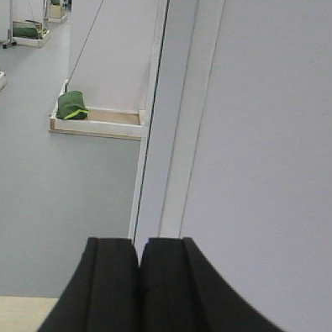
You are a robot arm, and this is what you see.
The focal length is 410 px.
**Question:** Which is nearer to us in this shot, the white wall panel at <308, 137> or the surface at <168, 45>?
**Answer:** The surface at <168, 45>

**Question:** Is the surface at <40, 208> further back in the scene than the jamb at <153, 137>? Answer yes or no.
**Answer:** Yes

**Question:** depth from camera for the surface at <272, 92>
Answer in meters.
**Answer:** 0.525 m

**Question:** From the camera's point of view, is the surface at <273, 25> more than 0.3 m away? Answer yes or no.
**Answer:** Yes

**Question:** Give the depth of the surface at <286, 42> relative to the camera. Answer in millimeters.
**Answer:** 501 mm

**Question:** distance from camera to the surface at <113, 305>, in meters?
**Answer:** 0.083 m

